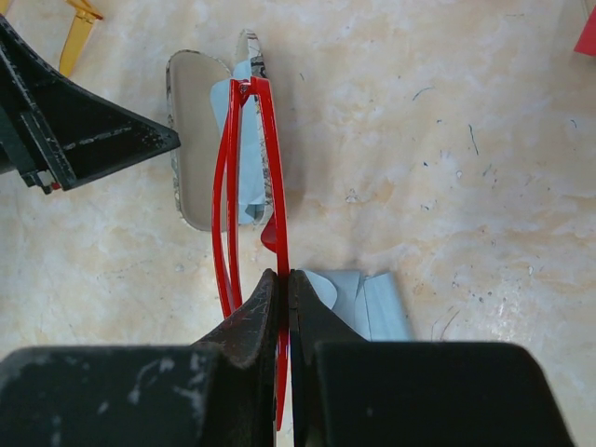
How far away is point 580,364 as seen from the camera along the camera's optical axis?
24.2 cm

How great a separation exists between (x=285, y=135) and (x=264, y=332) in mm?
260

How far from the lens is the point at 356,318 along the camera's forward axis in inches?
11.20

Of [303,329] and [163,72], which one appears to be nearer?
[303,329]

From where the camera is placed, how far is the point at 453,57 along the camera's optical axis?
0.28 metres

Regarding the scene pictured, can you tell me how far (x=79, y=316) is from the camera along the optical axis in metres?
0.37

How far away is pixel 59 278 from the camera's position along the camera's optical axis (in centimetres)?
38.3

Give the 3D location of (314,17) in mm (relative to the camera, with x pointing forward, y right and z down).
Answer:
(323, 15, -187)

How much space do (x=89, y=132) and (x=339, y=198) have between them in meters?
0.19

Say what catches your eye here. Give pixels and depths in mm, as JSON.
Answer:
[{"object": "red sunglasses", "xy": [233, 168], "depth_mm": 127}]

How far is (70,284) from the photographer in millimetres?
378

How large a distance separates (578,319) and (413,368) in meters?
0.28

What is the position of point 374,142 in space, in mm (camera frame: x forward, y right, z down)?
(297, 63, -68)

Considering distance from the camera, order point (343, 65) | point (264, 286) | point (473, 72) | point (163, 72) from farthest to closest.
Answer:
point (163, 72) → point (343, 65) → point (473, 72) → point (264, 286)

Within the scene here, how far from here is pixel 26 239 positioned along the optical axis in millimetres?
402

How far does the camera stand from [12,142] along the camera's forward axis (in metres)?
0.21

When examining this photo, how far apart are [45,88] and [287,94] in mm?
182

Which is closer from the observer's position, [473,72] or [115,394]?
[115,394]
